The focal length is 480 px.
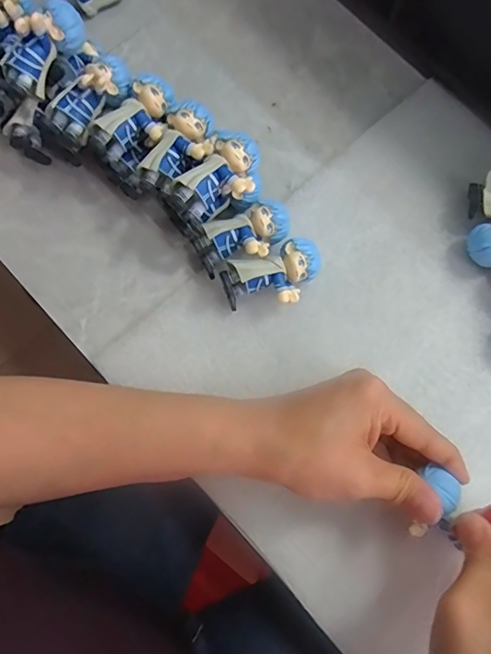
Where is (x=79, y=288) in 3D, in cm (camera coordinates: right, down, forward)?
(-10.8, -2.5, 31.7)

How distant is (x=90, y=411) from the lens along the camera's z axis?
24.4 cm

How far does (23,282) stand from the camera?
1.044 feet

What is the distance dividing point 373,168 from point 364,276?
7.9 cm

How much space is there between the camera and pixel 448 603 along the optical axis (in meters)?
0.213

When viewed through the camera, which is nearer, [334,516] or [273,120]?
[334,516]

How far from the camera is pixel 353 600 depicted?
27.6cm

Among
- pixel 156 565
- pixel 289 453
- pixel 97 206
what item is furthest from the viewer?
pixel 156 565

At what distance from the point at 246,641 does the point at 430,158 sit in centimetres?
45.9

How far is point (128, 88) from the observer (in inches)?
11.82

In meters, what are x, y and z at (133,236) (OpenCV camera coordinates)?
(-0.075, -0.061, 0.327)

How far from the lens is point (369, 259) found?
12.64 inches

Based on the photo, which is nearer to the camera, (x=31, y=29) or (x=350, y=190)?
(x=31, y=29)

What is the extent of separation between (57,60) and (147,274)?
0.139m

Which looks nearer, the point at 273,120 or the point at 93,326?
the point at 93,326

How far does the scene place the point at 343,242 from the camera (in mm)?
324

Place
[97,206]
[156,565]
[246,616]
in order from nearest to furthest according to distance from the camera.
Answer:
[97,206], [156,565], [246,616]

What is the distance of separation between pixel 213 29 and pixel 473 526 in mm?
373

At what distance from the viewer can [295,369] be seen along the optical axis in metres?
0.304

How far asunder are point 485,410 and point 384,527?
0.096 m

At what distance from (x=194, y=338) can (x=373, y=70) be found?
23.9cm

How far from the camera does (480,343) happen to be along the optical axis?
309mm

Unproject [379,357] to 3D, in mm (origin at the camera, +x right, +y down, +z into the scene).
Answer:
(85, 19, 305)
